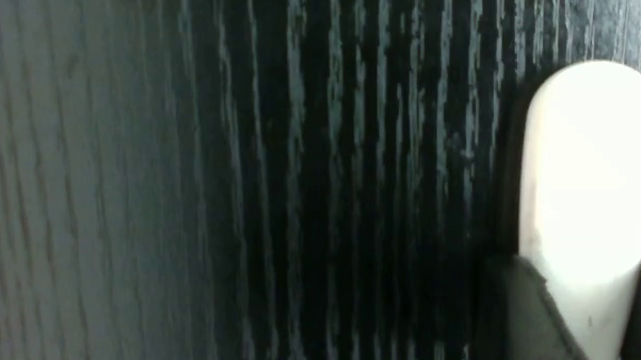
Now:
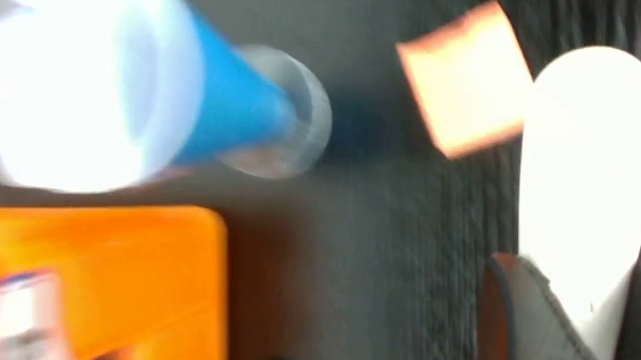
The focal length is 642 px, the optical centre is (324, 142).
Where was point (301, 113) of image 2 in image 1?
out of view
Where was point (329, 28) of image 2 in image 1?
out of view
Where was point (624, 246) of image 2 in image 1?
moved
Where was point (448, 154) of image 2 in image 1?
out of view
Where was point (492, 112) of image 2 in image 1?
out of view
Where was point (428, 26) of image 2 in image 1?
out of view
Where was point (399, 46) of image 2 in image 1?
out of view
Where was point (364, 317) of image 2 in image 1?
out of view
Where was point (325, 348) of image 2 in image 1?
out of view
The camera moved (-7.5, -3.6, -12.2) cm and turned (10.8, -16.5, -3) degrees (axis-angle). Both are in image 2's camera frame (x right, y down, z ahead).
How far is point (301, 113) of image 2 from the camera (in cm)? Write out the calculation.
Same point in image 1: out of view, so can't triangulate
Depth by eye ≈ 26.6 cm
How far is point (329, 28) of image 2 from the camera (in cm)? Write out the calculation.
Same point in image 1: out of view, so can't triangulate
Depth by eye ≈ 26.3 cm
